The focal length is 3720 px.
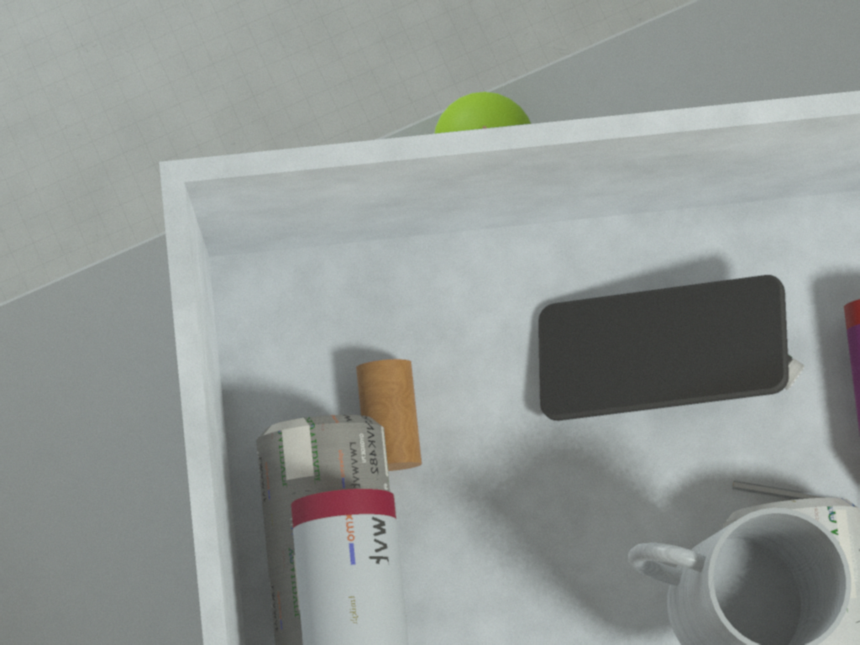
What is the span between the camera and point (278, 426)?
86.73 inches

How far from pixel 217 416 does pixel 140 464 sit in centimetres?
10.8

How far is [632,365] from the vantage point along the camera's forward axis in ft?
7.391

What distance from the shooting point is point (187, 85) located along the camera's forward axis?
3.091 metres

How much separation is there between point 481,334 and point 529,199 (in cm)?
10.6

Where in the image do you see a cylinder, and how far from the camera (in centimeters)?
(392,408), 224.9 centimeters

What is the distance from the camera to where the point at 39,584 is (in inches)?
89.31

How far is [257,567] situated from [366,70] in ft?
2.960

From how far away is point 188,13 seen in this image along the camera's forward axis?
10.178ft

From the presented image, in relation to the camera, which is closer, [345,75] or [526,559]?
[526,559]

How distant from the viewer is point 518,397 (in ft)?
7.493

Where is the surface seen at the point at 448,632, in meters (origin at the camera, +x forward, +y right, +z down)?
(2.259, 0.011, 0.188)

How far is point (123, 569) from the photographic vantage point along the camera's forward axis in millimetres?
2270

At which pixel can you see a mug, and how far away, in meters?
(753, 582), 2.172 meters

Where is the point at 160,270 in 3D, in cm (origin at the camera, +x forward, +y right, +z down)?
(230.2, -16.6, -3.2)

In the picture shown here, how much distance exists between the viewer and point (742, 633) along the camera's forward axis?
7.101 ft

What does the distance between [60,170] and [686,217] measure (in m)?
0.906
